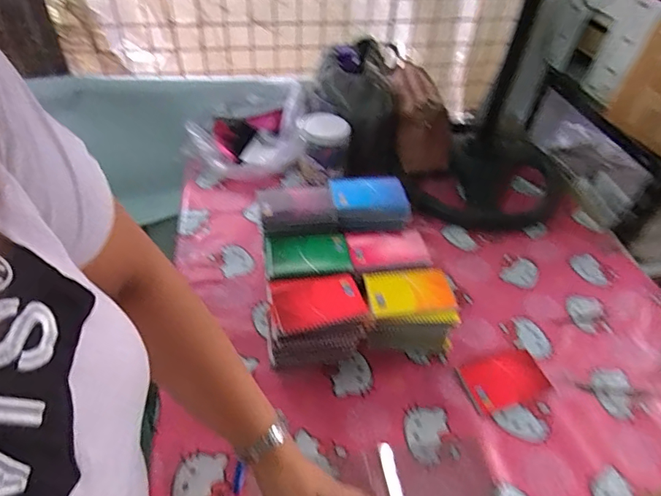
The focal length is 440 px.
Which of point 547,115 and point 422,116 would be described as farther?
point 547,115

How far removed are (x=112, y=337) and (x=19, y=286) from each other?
2.76 inches

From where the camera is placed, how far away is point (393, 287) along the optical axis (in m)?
0.71

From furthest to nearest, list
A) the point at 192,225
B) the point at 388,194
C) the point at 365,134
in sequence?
the point at 365,134
the point at 192,225
the point at 388,194

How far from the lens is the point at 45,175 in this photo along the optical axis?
0.862ft

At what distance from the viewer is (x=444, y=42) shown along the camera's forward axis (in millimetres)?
1118

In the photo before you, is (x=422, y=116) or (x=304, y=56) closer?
(x=422, y=116)

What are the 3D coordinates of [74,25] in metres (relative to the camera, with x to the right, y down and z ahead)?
(-0.540, -0.468, 0.950)

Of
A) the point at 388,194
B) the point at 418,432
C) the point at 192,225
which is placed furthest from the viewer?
the point at 192,225

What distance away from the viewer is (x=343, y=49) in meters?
0.99

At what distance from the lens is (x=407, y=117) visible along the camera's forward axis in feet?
3.04

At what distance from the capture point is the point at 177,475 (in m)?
0.58

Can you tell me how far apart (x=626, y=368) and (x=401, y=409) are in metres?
0.38

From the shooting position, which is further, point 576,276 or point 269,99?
point 269,99

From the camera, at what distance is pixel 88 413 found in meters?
0.23

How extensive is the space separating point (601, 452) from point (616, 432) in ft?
0.14

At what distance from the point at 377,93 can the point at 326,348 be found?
53.5 cm

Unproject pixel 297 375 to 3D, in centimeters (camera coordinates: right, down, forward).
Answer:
(-5.1, 19.9, 69.2)

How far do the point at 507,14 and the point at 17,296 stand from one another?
122.6cm

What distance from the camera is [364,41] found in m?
0.98

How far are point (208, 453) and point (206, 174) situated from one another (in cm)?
62.6

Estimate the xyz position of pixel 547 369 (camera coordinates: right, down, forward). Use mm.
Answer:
(350, 196, 712)

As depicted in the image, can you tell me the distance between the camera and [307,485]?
0.42 m
